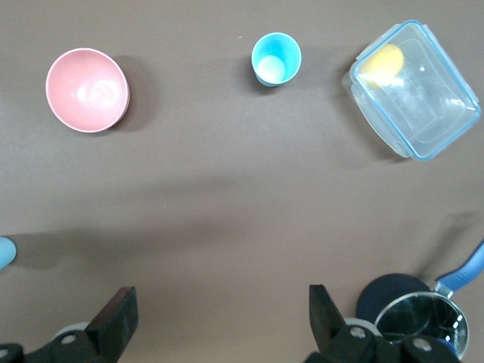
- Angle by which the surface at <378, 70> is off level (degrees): 7
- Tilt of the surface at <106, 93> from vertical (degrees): 88
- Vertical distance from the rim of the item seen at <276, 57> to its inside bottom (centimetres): 6.5
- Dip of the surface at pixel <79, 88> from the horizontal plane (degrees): 28
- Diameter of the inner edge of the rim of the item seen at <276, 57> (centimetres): 7.1
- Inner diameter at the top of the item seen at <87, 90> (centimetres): 12.1
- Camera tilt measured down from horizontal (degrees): 82
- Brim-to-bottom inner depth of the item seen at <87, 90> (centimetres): 3.9
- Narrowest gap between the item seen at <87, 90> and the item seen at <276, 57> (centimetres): 21.0
